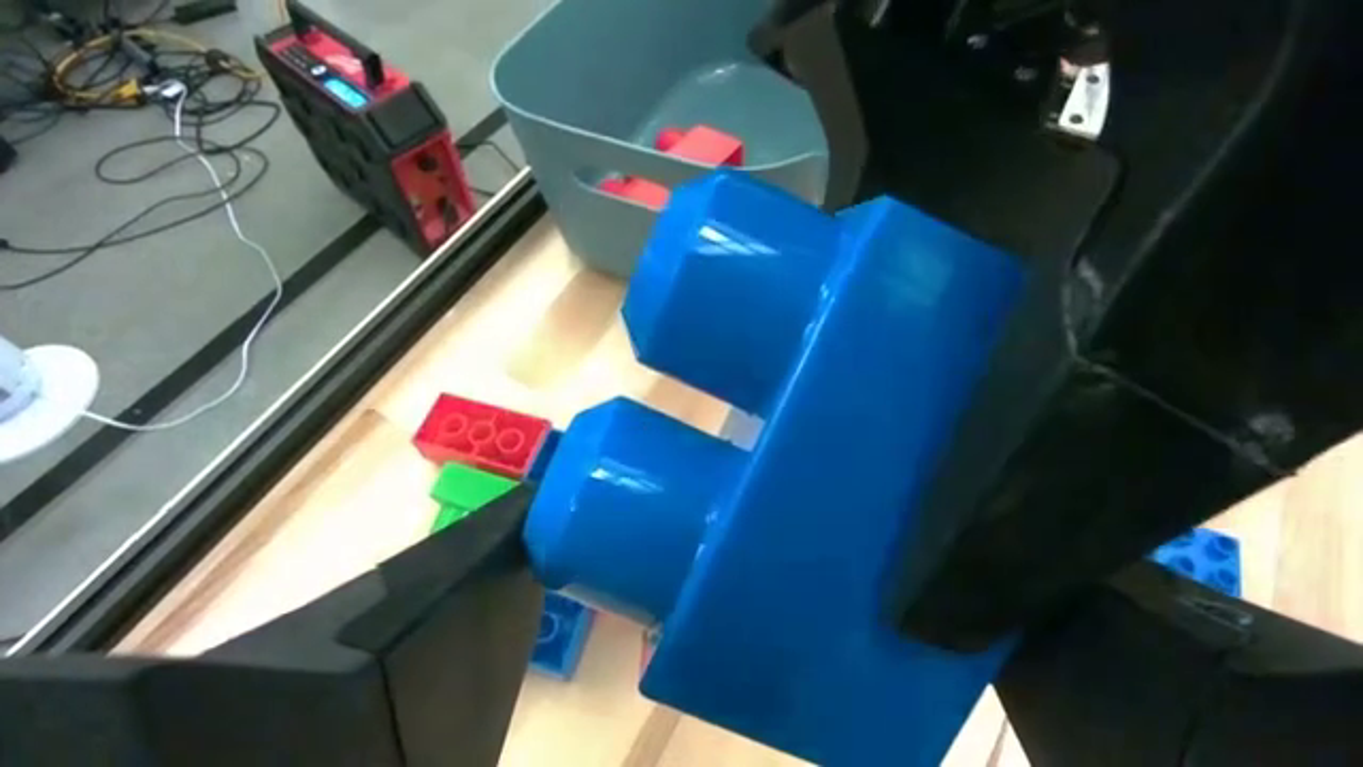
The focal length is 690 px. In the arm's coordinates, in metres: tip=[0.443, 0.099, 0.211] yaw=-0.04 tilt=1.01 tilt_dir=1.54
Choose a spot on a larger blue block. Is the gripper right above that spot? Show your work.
Larger blue block: pixel (820, 316)
Where the gripper would land: (751, 510)
Error right in the picture: about 0.005 m
Error up in the picture: about -0.002 m
Picture right, in the arm's axes = (cos(yaw), sin(yaw)) = (cos(-0.04), sin(-0.04)) = (0.999, -0.040)
Picture up, in the arm's axes = (-sin(yaw), cos(yaw)) = (0.040, 0.999)
Move = error right * picture right + error up * picture up = 0.005 * (0.999, -0.040) + (-0.002) * (0.040, 0.999) = (0.005, -0.002) m
Goal = tip + move = (0.443, 0.099) + (0.005, -0.002) = (0.448, 0.097) m
Length of the move = sqrt(0.005^2 + (-0.002)^2) = 0.005 m
Lined up (within 0.02 m)? 0.005 < 0.02, so yes
